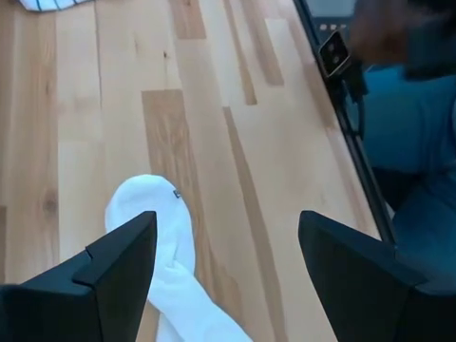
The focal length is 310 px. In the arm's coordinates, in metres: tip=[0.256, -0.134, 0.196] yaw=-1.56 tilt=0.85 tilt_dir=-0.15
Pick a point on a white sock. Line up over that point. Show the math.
White sock: pixel (193, 321)
Going straight down, the gripper lands at: (173, 290)
Offset right in the picture: about 0.018 m
Offset up in the picture: about -0.023 m
Picture right, in the arm's axes = (cos(yaw), sin(yaw)) = (cos(-1.56), sin(-1.56)) = (0.011, -1.000)
Picture up, in the arm's axes = (-sin(yaw), cos(yaw)) = (1.000, 0.011)
Move = offset right * picture right + offset up * picture up = 0.018 * (0.011, -1.000) + (-0.023) * (1.000, 0.011) = (-0.023, -0.018) m
Target = tip + move = (0.256, -0.134) + (-0.023, -0.018) = (0.233, -0.152) m
Length of the move = sqrt((-0.023)^2 + (-0.018)^2) = 0.029 m
Lined up before the move (within 0.02 m)? 0.029 >= 0.02, so no
